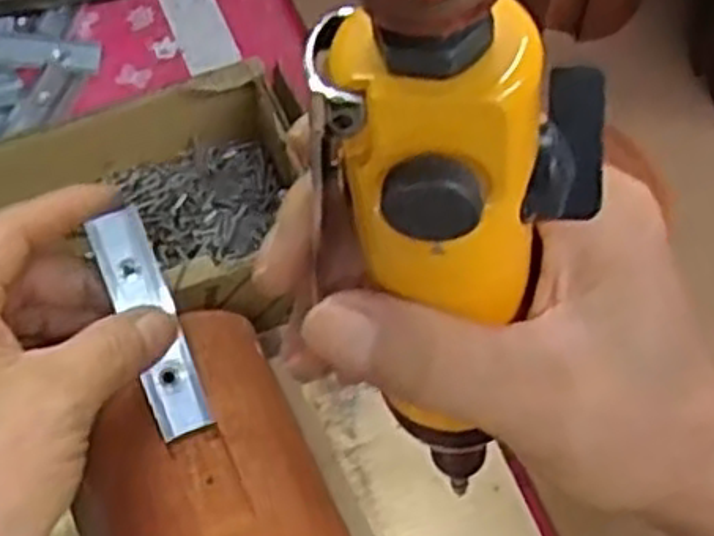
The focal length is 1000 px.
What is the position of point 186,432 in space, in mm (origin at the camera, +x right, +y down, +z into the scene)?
(-58, 56, 340)

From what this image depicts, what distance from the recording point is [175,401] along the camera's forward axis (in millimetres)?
341

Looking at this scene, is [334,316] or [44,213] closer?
[334,316]

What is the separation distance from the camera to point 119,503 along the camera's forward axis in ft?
1.108

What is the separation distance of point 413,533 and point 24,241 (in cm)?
19.7

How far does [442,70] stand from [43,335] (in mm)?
227

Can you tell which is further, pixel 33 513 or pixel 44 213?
pixel 44 213

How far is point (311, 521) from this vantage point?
33.7 centimetres

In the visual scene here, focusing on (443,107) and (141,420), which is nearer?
(443,107)

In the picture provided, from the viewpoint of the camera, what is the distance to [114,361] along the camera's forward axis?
309 millimetres

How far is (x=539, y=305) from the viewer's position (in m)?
0.220

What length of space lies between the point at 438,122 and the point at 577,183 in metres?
0.040

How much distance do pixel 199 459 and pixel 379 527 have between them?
0.321 ft

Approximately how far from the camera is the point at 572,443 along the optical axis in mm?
212

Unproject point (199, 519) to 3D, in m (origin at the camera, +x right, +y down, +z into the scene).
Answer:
(-0.052, 0.082, 0.328)

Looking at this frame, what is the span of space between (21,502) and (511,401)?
142mm

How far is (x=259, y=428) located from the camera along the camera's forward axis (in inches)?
13.65

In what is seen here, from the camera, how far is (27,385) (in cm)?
28.0

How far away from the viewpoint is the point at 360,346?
0.210 meters

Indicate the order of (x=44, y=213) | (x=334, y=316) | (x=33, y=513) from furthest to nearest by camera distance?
(x=44, y=213), (x=33, y=513), (x=334, y=316)

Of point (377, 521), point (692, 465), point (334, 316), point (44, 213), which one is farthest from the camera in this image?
point (377, 521)

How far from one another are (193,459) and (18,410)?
8.0cm

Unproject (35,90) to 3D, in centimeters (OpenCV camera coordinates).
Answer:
(-16.2, -8.9, 50.0)
